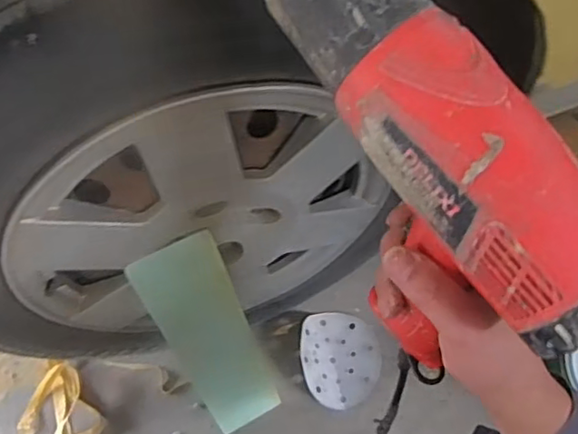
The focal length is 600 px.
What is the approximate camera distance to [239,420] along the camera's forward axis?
830mm

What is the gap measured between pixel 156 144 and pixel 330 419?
50.7cm

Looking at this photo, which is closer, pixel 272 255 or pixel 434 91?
pixel 434 91

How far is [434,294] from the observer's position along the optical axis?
1.012 ft

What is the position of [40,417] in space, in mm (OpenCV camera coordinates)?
(-354, 287, 871)

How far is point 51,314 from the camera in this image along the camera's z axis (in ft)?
2.175

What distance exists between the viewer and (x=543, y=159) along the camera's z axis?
0.253 meters

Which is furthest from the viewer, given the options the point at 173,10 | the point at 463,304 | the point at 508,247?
the point at 173,10

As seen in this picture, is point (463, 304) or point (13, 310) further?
point (13, 310)

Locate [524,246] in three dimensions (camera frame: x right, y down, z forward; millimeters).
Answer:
(101, 13, 249)

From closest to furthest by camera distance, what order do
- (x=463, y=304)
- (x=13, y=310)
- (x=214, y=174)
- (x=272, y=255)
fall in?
(x=463, y=304) → (x=214, y=174) → (x=13, y=310) → (x=272, y=255)

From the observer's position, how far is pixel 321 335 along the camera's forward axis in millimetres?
904

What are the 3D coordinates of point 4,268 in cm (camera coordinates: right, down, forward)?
(-26.0, 4.8, 57.2)

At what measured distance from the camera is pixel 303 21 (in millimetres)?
277

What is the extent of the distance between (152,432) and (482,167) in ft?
2.456

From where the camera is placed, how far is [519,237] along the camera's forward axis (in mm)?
249

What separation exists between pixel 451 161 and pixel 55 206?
1.306 ft

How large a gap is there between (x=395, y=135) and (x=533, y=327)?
0.106m

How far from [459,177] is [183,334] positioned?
51.7 centimetres

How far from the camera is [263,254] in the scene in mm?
772

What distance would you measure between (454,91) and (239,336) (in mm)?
556

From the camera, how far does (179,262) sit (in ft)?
2.113

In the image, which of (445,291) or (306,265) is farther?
(306,265)
